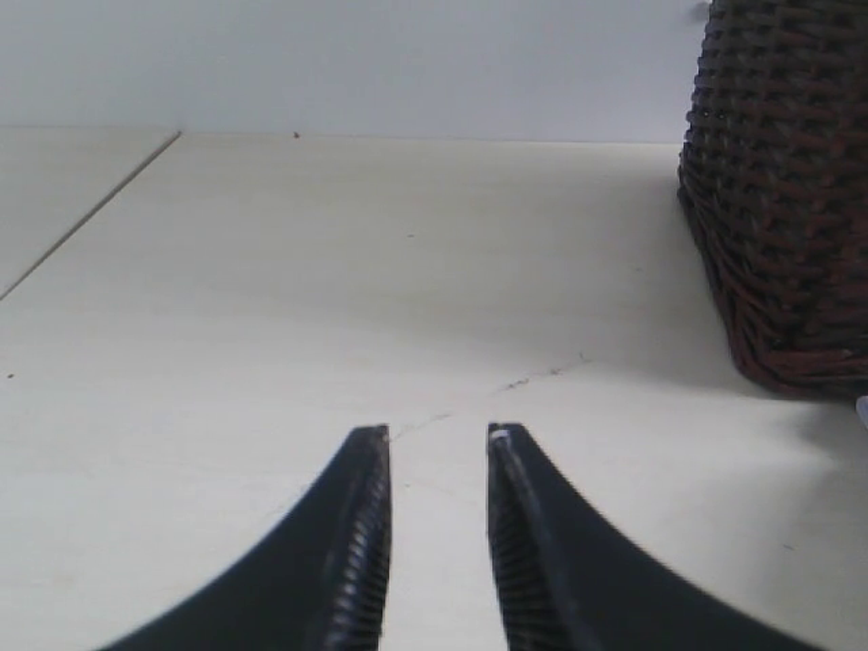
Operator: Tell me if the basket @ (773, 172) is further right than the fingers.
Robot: Yes
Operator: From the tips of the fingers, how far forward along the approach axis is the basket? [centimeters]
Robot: 24.6 centimeters
